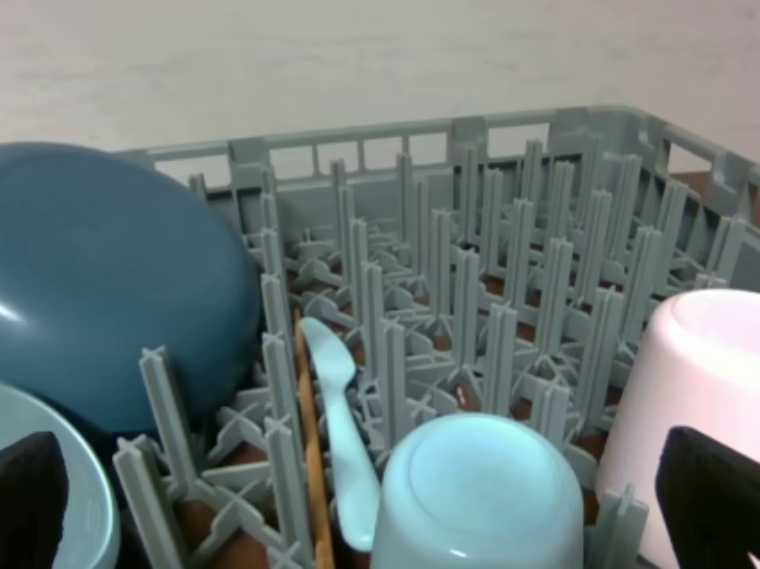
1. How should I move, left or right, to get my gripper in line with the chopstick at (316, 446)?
Left.
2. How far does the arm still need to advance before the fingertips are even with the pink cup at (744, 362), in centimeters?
7.8 cm along the approach axis.
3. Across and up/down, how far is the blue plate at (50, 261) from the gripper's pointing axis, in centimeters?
It's 14.5 cm left and 3.6 cm down in the gripper's frame.
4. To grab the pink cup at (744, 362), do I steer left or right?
Right for the pink cup at (744, 362).
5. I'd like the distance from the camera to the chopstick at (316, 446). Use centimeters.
Approximately 29.3 cm.
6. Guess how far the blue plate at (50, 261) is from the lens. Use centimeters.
About 26.4 cm from the camera.
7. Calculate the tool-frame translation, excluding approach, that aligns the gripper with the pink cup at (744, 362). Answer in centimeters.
To center the pink cup at (744, 362) on the tool axis, the gripper moves 11.7 cm right and 2.9 cm down.
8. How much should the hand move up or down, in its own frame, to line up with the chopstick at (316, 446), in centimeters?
For the arm to point straight at the chopstick at (316, 446), its up/down shift in the tool frame is 13.3 cm down.
